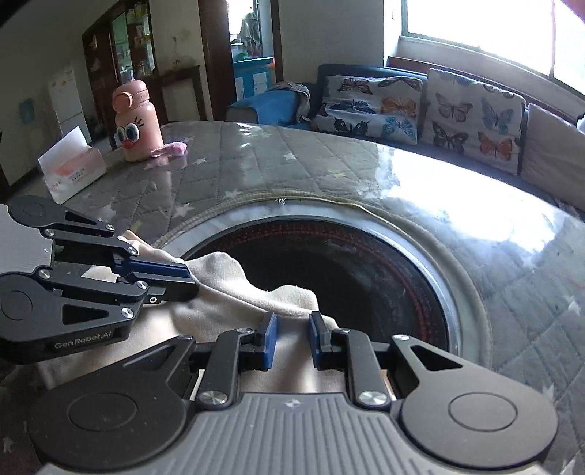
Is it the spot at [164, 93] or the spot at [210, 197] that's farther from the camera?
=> spot at [164, 93]
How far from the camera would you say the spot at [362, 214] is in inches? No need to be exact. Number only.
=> 11
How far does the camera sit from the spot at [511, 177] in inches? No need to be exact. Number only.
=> 42
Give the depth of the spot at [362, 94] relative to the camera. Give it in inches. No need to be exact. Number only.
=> 54
